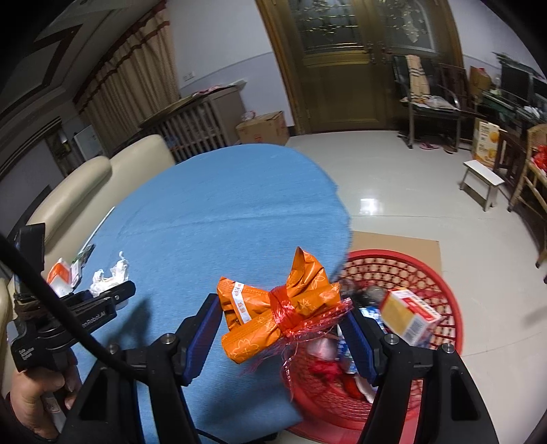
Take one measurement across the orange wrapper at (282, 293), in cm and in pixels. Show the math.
Actual size ≈ 6.1 cm
Edges: (227, 322), (325, 271)
Size in pixels = sqrt((325 - 227)^2 + (322 - 271)^2) = 110 px
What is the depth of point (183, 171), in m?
0.649
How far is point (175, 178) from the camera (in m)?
0.623
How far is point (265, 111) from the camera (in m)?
2.263
